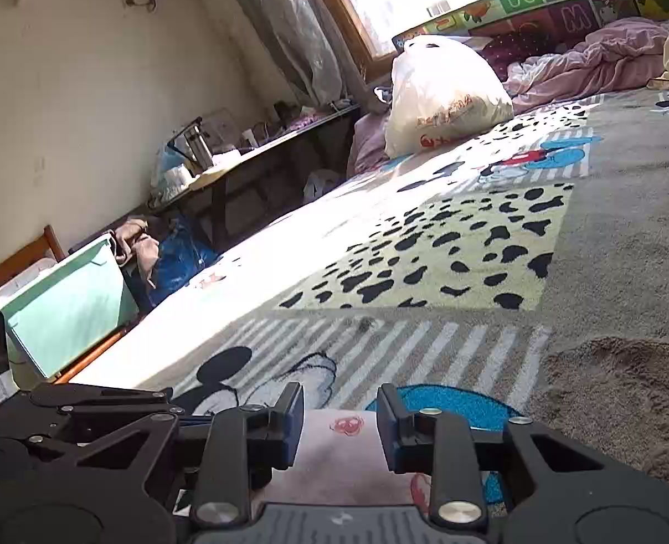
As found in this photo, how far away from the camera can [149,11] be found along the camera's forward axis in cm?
177.8

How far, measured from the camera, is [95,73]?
1607mm

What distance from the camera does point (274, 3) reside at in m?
1.66

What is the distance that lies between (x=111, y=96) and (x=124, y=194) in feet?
1.69

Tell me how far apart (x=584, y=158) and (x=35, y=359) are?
57.06 inches

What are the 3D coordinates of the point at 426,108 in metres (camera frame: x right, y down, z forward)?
(0.243, -0.440, 1.029)

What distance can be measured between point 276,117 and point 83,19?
1.25 metres

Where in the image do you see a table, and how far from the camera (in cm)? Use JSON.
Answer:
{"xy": [256, 154], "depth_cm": 147.9}

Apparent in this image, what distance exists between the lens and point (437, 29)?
141.7 centimetres

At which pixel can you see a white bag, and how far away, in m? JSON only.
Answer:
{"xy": [444, 93], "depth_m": 0.977}

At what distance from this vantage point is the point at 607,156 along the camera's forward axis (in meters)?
0.44

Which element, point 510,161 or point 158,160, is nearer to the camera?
point 510,161

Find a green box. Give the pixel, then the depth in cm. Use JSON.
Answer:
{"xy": [67, 304], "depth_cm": 111.6}

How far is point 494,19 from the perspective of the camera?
1265 mm

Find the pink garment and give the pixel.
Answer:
[344, 453]

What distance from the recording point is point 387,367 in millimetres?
278

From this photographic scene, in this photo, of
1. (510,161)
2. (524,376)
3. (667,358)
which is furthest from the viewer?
(510,161)

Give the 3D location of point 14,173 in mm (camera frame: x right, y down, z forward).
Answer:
(-1394, -456, 1365)

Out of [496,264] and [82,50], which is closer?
[496,264]

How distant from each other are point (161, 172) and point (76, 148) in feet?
1.46

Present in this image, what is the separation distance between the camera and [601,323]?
0.21 metres
